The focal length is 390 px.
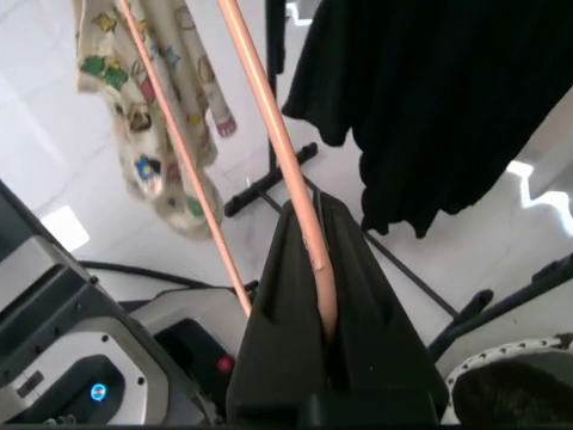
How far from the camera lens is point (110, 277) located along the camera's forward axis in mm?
1150

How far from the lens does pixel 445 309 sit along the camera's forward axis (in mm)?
1143

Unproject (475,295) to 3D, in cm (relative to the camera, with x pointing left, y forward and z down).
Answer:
(-56.0, 114.4, 23.9)

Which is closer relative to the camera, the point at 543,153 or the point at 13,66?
the point at 543,153

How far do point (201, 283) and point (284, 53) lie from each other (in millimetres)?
676

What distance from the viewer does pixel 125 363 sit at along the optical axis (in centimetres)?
39.2

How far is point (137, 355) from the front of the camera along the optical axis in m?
0.401

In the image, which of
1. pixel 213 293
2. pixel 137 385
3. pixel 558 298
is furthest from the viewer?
pixel 558 298

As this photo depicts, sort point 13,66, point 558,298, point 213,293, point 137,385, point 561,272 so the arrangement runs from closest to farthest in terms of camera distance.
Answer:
point 137,385 < point 561,272 < point 213,293 < point 558,298 < point 13,66

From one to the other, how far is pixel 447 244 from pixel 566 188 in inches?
15.14

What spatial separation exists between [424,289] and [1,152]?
59.99 inches

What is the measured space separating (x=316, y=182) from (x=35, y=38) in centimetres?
137.4

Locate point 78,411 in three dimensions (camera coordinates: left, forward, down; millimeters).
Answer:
(217, 393, 205)

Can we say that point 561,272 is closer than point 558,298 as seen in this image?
Yes

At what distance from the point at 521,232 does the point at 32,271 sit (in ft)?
4.334

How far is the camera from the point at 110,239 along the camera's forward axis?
120.3 cm

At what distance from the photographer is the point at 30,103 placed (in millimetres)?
1457

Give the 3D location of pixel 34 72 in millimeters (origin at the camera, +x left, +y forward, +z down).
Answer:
(1023, 1530, -578)

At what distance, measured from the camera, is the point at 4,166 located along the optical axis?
4.351 feet

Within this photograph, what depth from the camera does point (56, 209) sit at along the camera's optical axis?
125.1cm

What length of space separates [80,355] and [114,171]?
3.382ft

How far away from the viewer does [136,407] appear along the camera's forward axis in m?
0.375

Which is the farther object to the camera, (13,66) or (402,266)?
(13,66)
